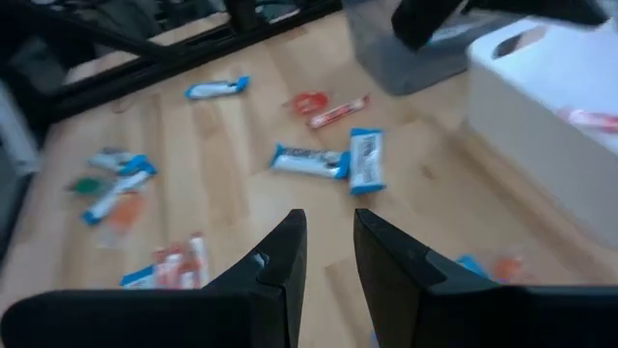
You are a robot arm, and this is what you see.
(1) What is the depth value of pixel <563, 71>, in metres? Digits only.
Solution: 0.322
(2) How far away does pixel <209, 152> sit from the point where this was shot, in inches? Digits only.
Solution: 15.1
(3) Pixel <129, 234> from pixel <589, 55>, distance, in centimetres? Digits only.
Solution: 49.2
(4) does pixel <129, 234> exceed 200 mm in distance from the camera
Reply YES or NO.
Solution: YES
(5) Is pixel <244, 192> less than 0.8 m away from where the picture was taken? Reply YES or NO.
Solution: YES
